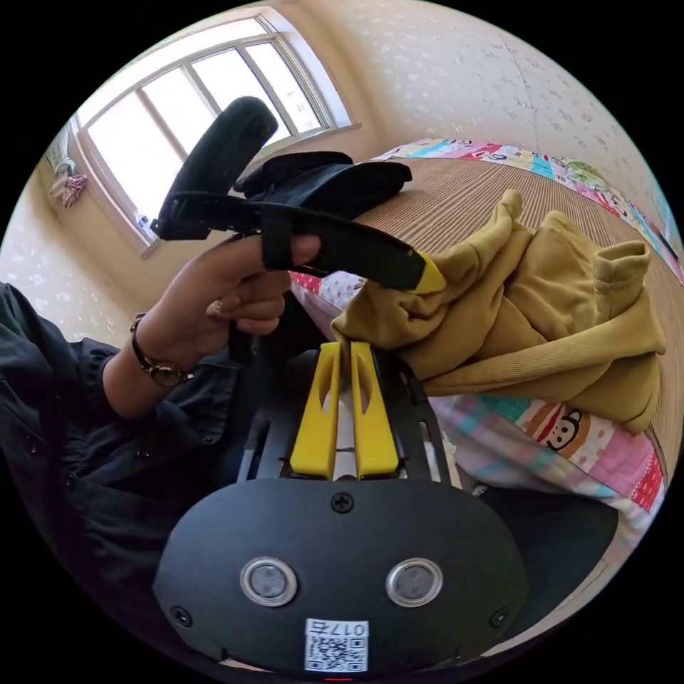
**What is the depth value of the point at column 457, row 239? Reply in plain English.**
From where the picture was taken, the point at column 457, row 239 is about 24.8 cm away.

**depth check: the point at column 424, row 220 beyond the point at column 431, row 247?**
Yes

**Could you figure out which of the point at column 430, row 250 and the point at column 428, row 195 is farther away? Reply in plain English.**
Of the point at column 430, row 250 and the point at column 428, row 195, the more distant from the viewpoint is the point at column 428, row 195.

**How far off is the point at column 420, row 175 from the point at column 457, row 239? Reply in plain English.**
From the point at column 457, row 239 to the point at column 420, row 175 it is 43.3 cm.

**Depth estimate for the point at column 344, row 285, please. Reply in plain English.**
Looking through the camera, the point at column 344, row 285 is about 30.2 cm away.

